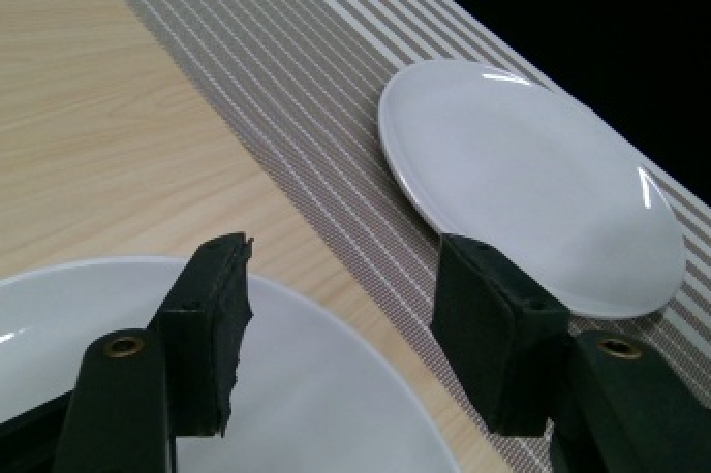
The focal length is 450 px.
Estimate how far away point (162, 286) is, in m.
0.160
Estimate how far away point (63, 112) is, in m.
0.218
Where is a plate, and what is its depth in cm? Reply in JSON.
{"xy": [523, 178], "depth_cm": 29.0}
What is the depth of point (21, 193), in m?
0.188
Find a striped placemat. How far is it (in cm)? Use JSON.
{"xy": [288, 62], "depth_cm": 29.4}
